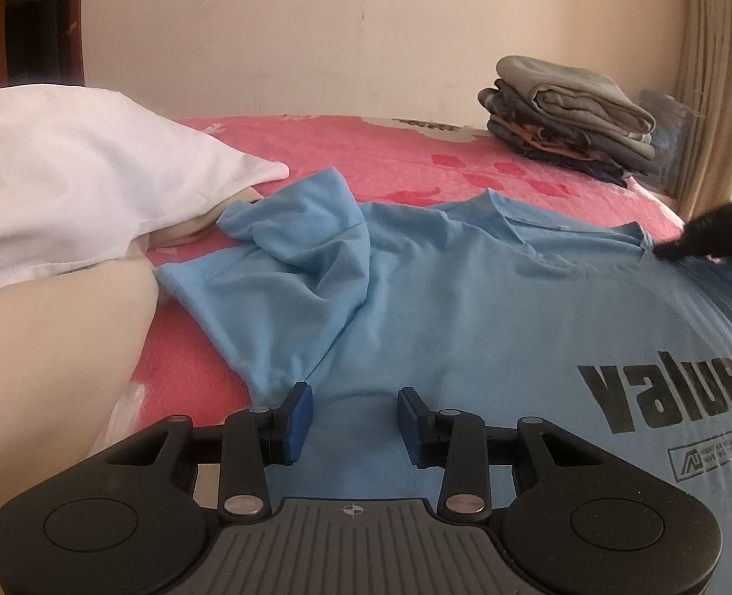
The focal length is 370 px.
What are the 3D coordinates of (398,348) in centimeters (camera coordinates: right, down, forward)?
(1.6, 2.5, 18.0)

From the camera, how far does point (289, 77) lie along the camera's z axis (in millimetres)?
1230

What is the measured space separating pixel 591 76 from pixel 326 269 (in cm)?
65.7

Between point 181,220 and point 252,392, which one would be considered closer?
point 252,392

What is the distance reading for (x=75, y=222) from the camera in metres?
0.132

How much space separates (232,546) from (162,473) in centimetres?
2.6

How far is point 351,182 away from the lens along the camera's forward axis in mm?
362

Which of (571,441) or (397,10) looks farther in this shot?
(397,10)

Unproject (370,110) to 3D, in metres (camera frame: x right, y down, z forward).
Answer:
(0.023, -0.718, 1.314)

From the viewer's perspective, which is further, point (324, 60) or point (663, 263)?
point (324, 60)

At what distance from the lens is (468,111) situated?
1.297m

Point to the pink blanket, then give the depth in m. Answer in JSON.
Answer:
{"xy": [353, 145], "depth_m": 0.470}

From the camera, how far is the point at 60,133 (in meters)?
0.120

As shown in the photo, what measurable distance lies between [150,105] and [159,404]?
1.645 m

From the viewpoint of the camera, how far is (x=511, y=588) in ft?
0.129

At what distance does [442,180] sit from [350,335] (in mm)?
277

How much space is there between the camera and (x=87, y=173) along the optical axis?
0.457 ft

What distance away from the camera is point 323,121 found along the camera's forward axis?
580mm
